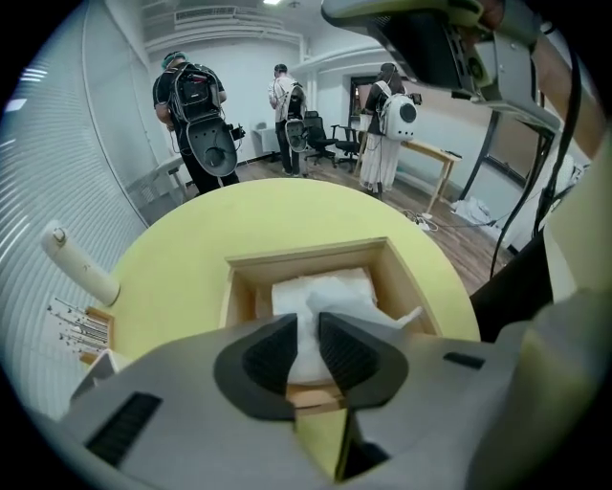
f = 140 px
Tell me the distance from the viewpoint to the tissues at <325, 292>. around 11.7 centimetres
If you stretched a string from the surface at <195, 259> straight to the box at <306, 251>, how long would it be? around 24.8 centimetres
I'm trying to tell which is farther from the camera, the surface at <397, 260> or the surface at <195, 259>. the surface at <195, 259>
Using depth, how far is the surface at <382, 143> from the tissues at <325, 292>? around 179.4 centimetres
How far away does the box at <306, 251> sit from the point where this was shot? around 12.2 centimetres
